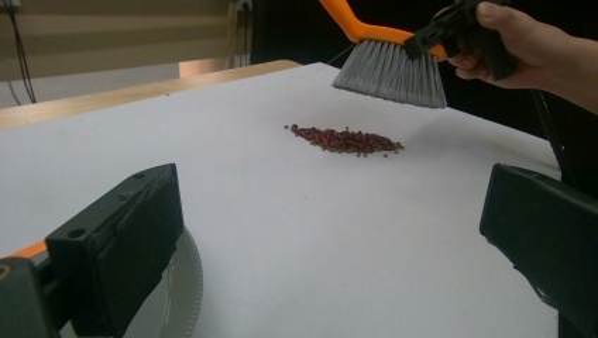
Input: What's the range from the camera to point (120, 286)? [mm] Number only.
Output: 62
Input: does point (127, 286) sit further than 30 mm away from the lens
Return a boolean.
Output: True
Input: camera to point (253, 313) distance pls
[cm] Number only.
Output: 19.2
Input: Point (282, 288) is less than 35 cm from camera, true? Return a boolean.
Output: True
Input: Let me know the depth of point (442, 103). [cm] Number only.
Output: 35.7
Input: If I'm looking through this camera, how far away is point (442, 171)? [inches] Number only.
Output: 15.0
